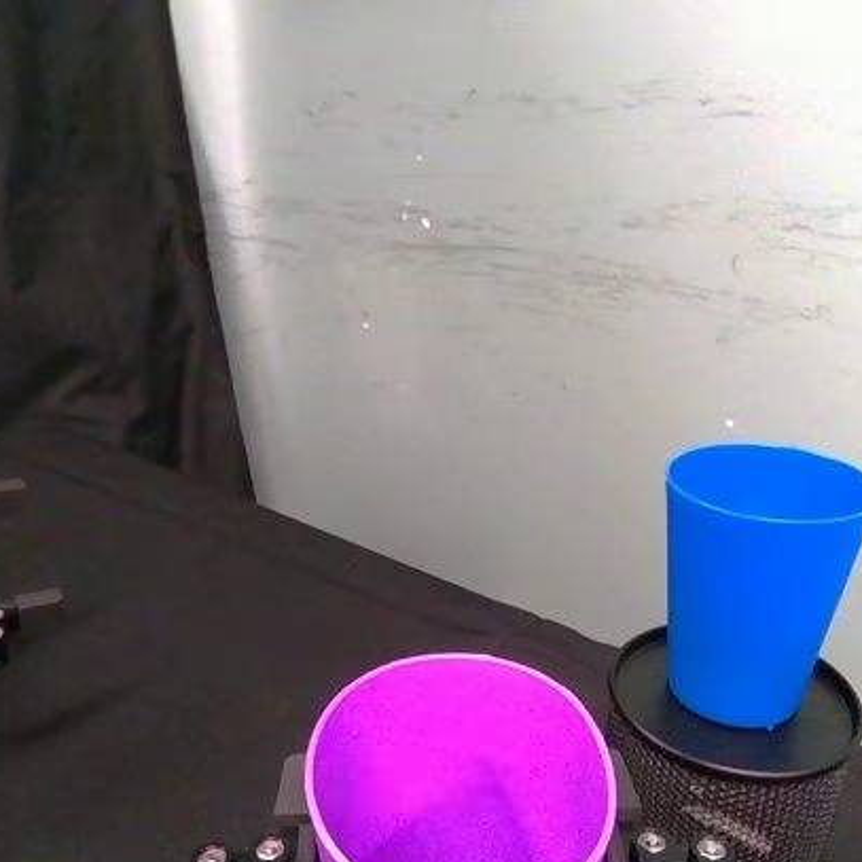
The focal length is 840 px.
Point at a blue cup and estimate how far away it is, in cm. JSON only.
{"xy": [748, 634], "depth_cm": 25.9}
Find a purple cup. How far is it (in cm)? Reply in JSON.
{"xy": [458, 771], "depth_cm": 16.3}
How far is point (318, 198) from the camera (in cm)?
91.3
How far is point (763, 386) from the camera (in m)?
0.673
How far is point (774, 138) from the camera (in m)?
0.606
